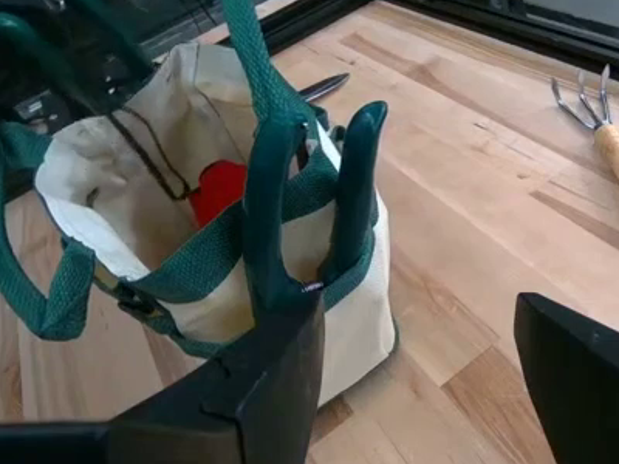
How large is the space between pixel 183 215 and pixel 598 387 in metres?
0.300

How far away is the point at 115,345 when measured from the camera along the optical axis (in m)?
0.369

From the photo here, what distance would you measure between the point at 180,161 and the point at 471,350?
0.691 feet

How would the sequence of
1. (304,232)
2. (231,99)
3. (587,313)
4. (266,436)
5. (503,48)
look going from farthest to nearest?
(503,48)
(231,99)
(587,313)
(304,232)
(266,436)

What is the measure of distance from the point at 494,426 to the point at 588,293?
0.303ft

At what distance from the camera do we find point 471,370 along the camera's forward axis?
0.841 feet

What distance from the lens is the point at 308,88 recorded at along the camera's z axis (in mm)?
524

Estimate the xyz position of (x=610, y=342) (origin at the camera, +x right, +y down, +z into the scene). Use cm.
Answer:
(4.8, 1.8, 7.3)

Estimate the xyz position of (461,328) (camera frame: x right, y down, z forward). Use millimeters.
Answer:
(87, 55, 275)

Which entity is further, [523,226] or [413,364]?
[523,226]

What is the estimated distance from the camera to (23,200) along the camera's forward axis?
0.568m

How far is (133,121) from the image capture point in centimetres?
30.9

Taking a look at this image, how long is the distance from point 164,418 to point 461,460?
8.24 inches

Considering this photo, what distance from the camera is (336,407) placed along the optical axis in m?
0.273

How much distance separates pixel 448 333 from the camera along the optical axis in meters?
0.277

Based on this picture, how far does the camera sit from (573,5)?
81.99 inches

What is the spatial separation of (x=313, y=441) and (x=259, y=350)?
209mm

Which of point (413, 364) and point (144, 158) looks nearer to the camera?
point (413, 364)

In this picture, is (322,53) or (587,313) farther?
(322,53)

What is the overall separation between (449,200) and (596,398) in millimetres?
286

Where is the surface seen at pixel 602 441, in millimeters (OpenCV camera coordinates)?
(43, 31, 68)

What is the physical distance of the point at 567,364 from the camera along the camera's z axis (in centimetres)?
7.7

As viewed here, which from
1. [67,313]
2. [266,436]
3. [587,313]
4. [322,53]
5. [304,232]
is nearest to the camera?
[266,436]
